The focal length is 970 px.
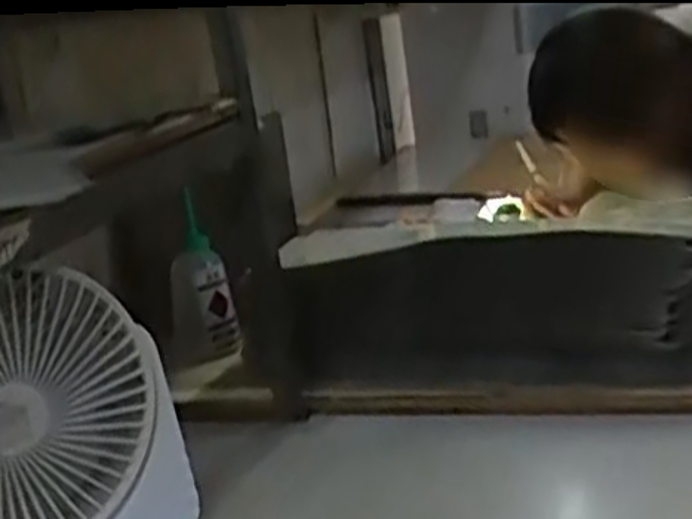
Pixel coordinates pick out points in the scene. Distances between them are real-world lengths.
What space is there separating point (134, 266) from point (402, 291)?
0.28 meters

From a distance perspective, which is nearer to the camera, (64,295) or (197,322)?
(64,295)

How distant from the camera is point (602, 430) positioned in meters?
0.68

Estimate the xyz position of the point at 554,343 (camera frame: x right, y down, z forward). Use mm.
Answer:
(165, 66, 759)

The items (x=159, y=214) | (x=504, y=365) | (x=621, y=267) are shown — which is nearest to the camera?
(x=621, y=267)

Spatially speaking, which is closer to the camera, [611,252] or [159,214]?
[611,252]

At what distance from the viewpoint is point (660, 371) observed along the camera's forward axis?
0.72 m

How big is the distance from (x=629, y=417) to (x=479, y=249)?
17.6 centimetres

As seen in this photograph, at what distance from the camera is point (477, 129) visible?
1817 mm

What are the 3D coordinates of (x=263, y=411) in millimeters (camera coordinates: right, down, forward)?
(-66, 121, 772)

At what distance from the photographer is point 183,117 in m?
0.59

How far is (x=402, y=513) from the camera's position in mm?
631

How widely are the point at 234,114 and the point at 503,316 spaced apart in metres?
0.27

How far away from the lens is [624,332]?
2.367 feet

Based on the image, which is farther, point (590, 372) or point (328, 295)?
point (328, 295)

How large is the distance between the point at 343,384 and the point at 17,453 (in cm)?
36.6

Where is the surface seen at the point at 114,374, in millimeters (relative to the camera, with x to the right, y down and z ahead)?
(-135, 67, 568)

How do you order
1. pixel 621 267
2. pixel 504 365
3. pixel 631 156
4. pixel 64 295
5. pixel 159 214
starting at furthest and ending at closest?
pixel 631 156
pixel 159 214
pixel 504 365
pixel 621 267
pixel 64 295

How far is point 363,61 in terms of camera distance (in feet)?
5.56

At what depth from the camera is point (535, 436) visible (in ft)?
2.27

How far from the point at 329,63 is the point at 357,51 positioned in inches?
2.16

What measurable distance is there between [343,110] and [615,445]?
111.2cm

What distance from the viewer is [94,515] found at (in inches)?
21.33
